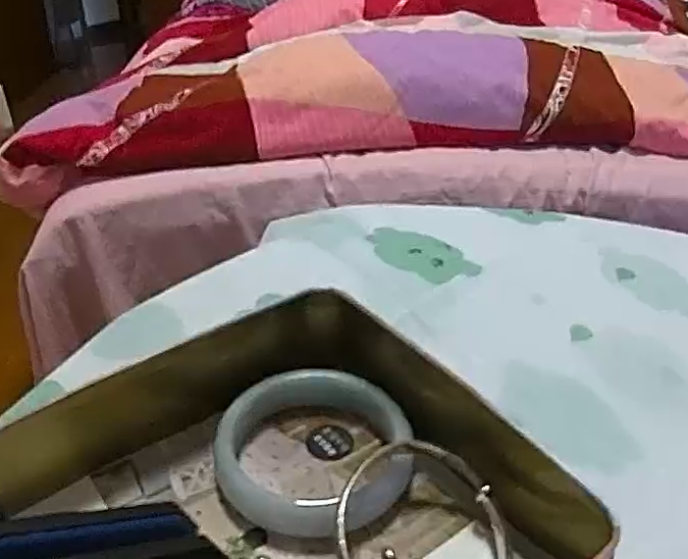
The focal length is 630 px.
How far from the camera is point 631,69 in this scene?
917 millimetres

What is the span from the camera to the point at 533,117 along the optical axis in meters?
0.842

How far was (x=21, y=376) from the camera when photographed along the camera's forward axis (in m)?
1.195

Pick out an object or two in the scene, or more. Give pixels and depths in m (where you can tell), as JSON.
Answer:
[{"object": "bed", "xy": [464, 83], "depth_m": 0.834}, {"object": "silver bangle", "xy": [499, 531]}, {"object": "pale jade bangle", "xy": [229, 447]}, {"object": "open tin box", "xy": [464, 399], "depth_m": 0.197}]

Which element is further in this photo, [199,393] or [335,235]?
[335,235]

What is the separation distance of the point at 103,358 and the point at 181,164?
1.894ft

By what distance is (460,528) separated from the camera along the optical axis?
0.650 feet

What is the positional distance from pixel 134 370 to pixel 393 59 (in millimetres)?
738

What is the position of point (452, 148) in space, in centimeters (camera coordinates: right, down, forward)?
(14.4, -18.3, 83.5)

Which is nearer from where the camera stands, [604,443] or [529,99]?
[604,443]

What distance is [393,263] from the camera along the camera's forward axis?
323 mm

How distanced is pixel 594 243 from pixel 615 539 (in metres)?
0.232

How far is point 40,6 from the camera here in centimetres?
339.1

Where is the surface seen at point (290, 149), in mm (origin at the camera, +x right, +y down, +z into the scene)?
(-68, -173, 812)

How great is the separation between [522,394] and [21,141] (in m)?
0.814

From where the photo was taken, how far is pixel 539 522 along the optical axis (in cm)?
18.2

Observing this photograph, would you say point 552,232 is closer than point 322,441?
No

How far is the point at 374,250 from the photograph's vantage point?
0.333m
